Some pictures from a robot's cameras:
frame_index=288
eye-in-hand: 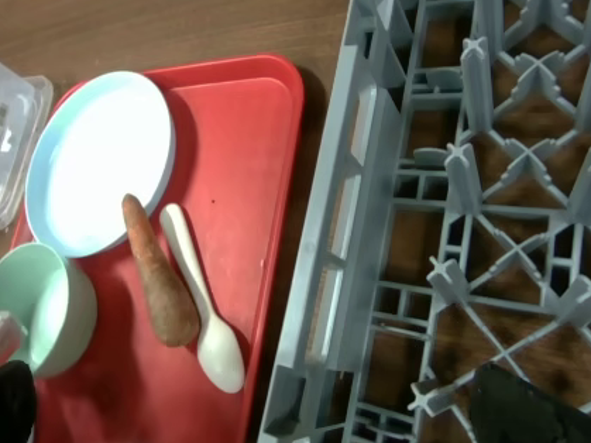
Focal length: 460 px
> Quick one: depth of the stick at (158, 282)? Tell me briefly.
About 32.1 centimeters.
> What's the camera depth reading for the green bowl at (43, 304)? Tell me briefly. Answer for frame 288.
About 38.8 centimeters from the camera.
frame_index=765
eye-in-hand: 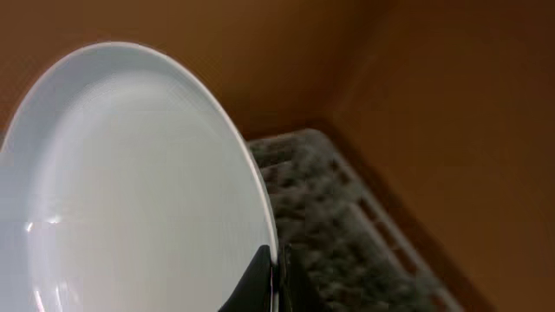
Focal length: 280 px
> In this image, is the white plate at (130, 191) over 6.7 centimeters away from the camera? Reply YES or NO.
YES
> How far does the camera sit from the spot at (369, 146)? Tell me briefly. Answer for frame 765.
Close to 70.6 centimeters.
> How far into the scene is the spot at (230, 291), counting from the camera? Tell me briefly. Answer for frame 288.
33.4 centimeters.
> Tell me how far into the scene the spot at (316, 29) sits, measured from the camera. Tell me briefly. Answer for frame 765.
That's 52.4 centimeters.
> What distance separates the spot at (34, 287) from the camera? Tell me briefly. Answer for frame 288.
Depth: 38.9 centimeters.
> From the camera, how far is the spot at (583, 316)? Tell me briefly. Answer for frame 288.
21.9 centimeters, roughly.
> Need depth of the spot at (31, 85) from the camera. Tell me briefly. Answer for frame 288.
It's 49.4 centimeters away.
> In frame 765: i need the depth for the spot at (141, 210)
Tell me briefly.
Estimated at 13.7 centimeters.
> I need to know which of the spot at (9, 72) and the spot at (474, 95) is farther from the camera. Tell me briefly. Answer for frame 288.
I'd go with the spot at (9, 72).
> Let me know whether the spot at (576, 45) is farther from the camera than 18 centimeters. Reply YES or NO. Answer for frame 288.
YES
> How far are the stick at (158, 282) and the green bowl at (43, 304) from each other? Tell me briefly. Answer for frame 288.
Close to 14.7 centimeters.
